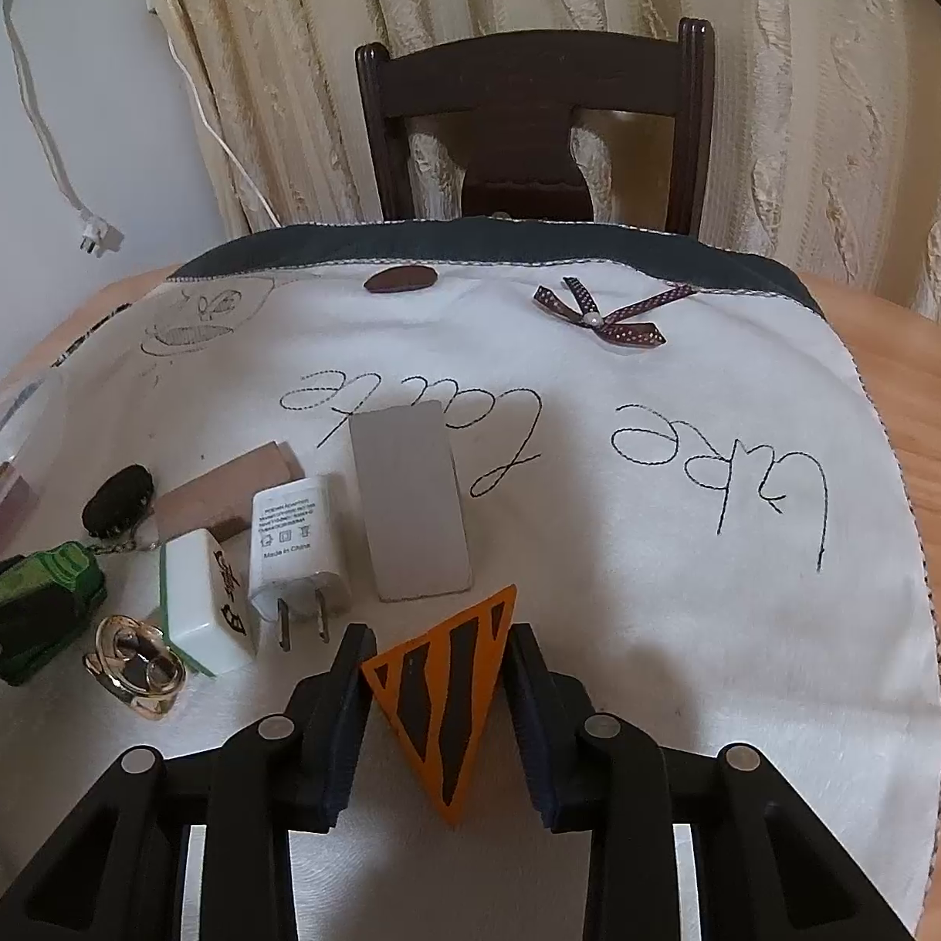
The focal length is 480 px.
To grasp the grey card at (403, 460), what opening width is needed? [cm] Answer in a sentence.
Measured across, the grey card at (403, 460) comes to 2.9 centimetres.
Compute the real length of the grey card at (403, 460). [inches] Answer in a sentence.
The span of the grey card at (403, 460) along its longest direction is 2.3 inches.
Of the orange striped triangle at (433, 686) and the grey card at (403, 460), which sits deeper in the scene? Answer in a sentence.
Checking the orange striped triangle at (433, 686) against the grey card at (403, 460), the farther from the camera turns out to be the grey card.
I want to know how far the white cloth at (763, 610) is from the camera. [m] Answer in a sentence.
The white cloth at (763, 610) appears at a camera distance of 0.120 metres.
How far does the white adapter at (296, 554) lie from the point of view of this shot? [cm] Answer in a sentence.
The camera is separated from the white adapter at (296, 554) by 13.6 centimetres.
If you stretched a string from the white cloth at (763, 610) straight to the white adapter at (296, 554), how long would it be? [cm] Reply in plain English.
Straight-line distance, the white cloth at (763, 610) to the white adapter at (296, 554): 14.4 centimetres.
